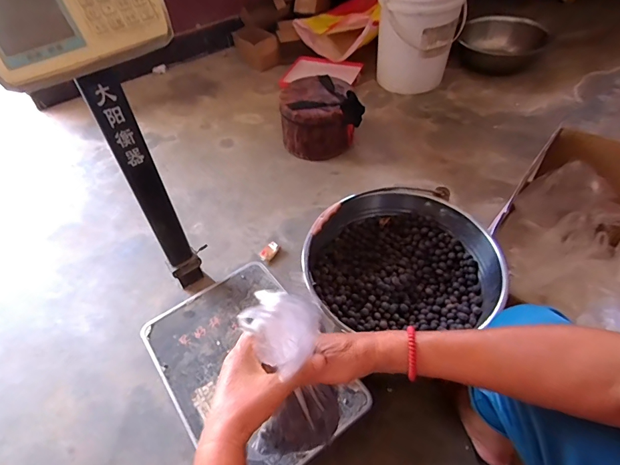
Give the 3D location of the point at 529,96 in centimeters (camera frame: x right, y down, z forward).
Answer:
(81.8, -51.1, 150.8)

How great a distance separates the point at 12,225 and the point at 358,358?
4.264 ft

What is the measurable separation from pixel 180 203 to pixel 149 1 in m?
0.716

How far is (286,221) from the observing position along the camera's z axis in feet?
3.700

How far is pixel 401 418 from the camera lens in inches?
30.09

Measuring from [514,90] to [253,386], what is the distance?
1632mm

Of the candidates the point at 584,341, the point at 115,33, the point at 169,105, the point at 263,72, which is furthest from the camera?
the point at 263,72

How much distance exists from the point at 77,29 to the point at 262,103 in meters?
1.093

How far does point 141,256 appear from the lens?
1068 mm

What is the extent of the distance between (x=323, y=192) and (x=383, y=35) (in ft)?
2.335

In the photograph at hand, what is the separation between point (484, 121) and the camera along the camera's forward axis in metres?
1.422

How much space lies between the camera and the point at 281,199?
1.202 meters

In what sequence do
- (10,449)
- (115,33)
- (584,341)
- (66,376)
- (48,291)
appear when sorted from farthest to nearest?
(48,291) > (66,376) > (10,449) > (115,33) > (584,341)

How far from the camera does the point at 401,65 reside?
1512 millimetres

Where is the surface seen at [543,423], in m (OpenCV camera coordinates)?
(0.219, 0.181, 0.379)

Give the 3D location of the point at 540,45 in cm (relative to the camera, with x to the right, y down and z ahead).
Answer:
(94.7, -77.5, 166.2)

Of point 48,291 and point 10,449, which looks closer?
point 10,449

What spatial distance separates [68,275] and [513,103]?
5.295 ft

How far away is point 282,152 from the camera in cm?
133.9

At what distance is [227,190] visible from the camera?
1231 mm

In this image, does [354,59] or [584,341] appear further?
[354,59]

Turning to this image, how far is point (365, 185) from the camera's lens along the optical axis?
48.44 inches

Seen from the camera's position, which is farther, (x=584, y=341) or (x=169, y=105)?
(x=169, y=105)
